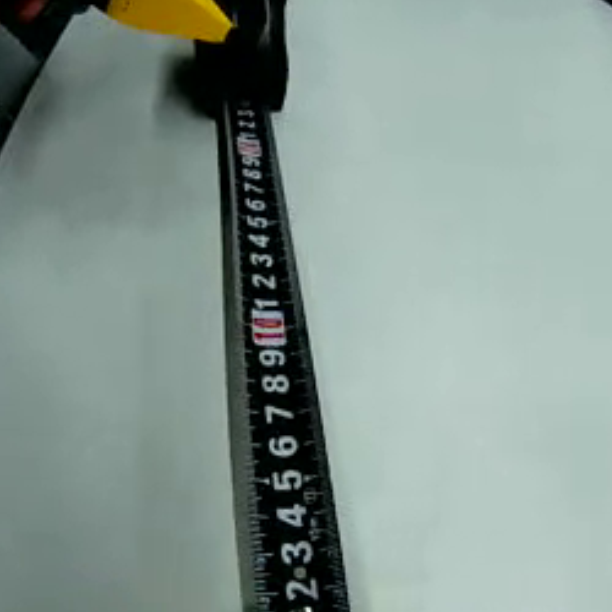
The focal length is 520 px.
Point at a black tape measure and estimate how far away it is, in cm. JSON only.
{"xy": [290, 549], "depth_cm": 13.2}
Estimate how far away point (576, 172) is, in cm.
20.3
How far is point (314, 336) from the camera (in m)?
0.168
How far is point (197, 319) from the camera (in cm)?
17.3
